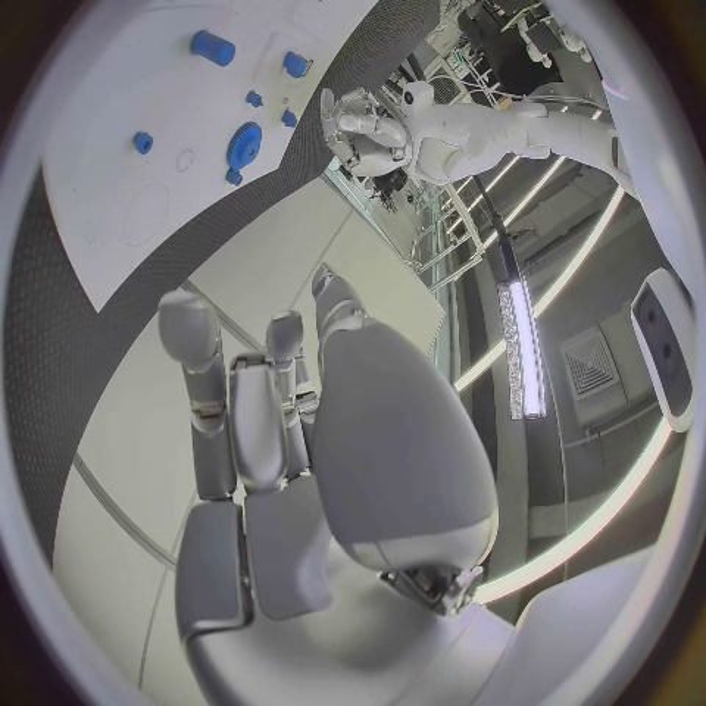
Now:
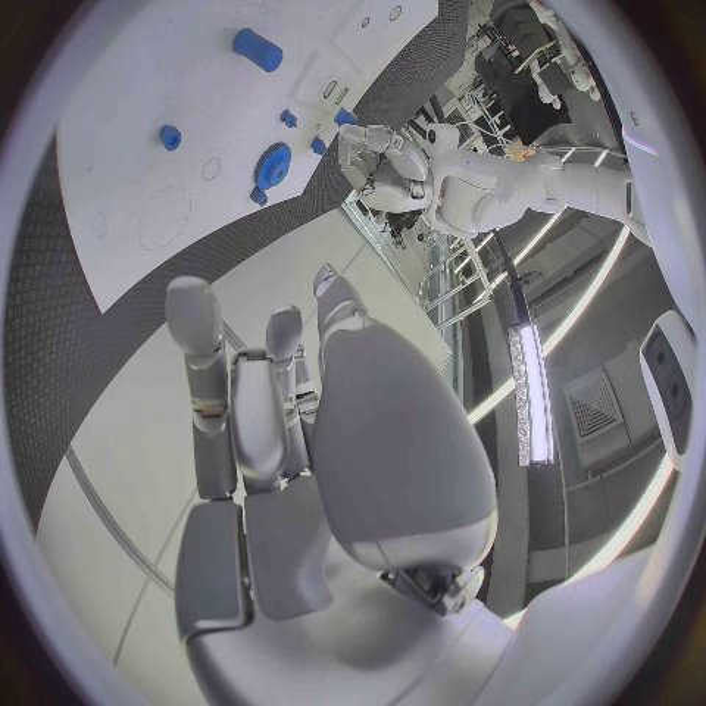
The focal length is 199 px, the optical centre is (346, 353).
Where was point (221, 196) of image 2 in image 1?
[197, 183]
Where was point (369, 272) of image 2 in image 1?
[357, 238]
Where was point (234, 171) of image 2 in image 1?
[207, 158]
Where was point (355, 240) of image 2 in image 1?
[341, 207]
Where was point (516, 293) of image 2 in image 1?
[506, 249]
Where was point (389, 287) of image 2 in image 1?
[377, 251]
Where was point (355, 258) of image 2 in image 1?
[342, 226]
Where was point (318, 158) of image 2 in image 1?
[291, 130]
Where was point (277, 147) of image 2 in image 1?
[246, 128]
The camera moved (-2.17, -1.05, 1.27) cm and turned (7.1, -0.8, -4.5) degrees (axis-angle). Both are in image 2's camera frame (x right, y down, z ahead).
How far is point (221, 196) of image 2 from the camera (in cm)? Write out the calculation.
In image 1: (197, 183)
Lens distortion: too large to triangulate
Estimated depth ≈ 19.7 cm
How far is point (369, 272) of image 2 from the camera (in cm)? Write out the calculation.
In image 1: (357, 238)
Lens distortion: too large to triangulate
Estimated depth ≈ 119.2 cm
